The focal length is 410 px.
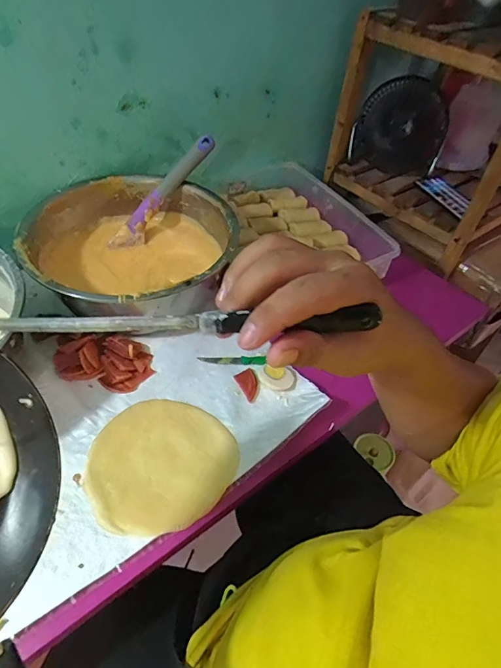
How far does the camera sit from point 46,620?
1.263ft

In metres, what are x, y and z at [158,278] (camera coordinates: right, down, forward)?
(-0.143, -0.086, 0.645)

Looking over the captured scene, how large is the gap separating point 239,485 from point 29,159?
557mm

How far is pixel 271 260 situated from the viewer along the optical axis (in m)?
0.241

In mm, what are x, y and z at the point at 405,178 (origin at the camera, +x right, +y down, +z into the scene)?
(341, -344, 913)

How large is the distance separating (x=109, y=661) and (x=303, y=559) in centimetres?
25.5

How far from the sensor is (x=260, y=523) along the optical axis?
50.3 centimetres

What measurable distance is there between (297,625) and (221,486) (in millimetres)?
191

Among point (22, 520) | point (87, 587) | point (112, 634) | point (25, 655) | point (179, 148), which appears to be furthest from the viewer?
point (179, 148)

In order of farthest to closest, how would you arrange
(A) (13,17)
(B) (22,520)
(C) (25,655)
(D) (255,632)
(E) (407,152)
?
(E) (407,152)
(A) (13,17)
(C) (25,655)
(D) (255,632)
(B) (22,520)

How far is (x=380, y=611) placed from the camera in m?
0.261

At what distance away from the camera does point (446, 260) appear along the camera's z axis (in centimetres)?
86.2

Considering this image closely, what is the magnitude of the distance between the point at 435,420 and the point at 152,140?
0.641m

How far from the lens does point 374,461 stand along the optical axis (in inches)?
37.66

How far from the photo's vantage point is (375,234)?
29.86 inches

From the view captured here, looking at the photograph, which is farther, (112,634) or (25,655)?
(112,634)

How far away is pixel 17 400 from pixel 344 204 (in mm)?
681

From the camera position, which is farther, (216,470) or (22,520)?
(216,470)

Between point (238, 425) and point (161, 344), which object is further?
point (161, 344)

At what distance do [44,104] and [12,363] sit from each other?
1.570 ft

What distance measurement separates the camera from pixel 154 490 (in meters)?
0.472

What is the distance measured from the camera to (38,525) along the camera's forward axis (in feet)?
0.889

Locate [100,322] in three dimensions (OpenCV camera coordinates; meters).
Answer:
(-0.084, -0.006, 0.232)
